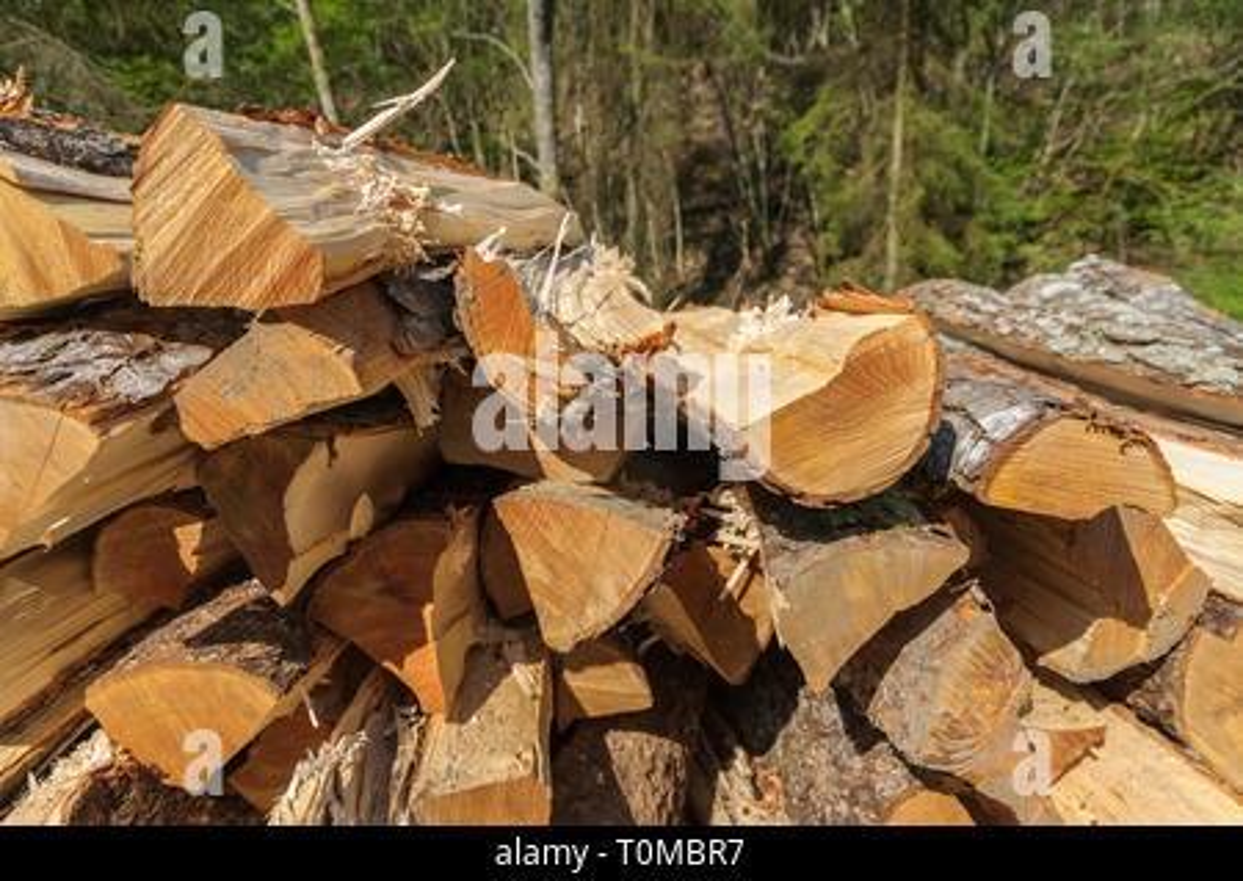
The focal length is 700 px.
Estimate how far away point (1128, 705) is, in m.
0.720
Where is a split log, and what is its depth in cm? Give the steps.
Pixel: (305, 211)
Edges: (133, 211), (564, 211)
Span in pixels = 564 - 133 = 431 px
Actual span: about 30.0 cm
Depth = focal length * actual span / span in pixels = 700 * 30.0 / 431 = 48.7 cm
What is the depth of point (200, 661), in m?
0.563
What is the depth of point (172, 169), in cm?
47.9
